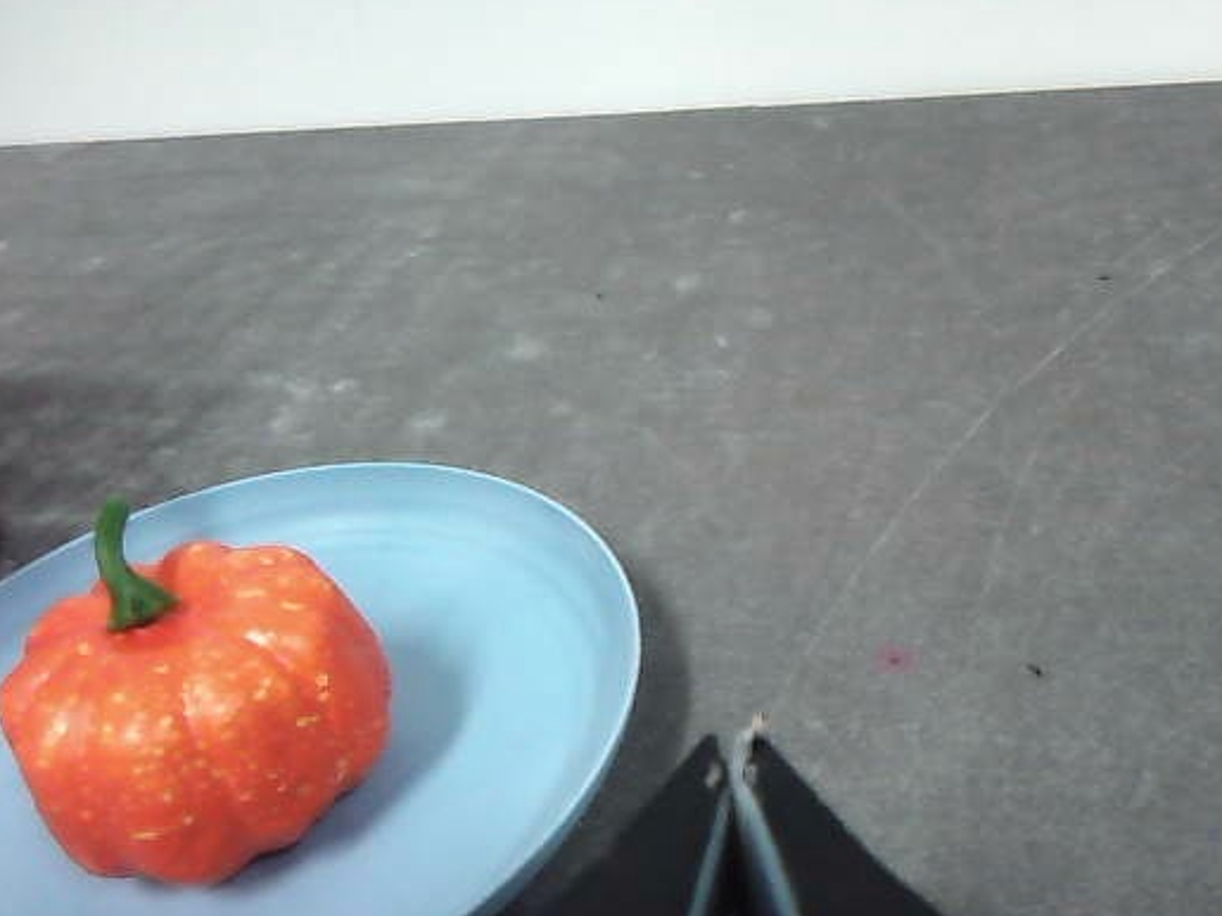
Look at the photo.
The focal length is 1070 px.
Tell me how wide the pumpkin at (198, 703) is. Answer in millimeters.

78 mm.

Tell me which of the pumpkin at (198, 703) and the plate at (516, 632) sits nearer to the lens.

The pumpkin.

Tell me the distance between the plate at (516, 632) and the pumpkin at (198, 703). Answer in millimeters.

98 mm.

